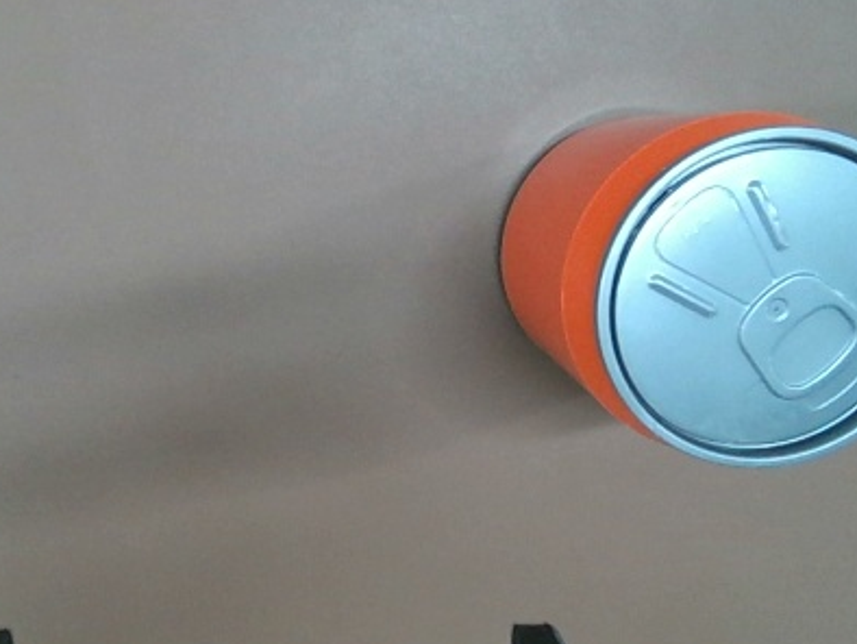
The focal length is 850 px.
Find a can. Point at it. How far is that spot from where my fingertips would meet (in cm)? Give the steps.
Where the fingertips would meet: pixel (265, 638), depth ≈ 16.4 cm
Can: pixel (734, 275), depth ≈ 39.4 cm
Forward = object depth - fingertip depth = 39.4 - 16.4 = 23.0 cm
Right of the fingertips ≈ 20.5 cm
Down from the fingertips ≈ -8.6 cm
Straight-line distance = sqrt(forward^2 + right^2 + down^2) = sqrt(23.0^2 + 20.5^2 + (-8.6)^2) = 32.0 cm
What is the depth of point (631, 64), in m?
0.568
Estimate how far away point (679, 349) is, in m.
0.403
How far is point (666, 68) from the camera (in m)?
0.568
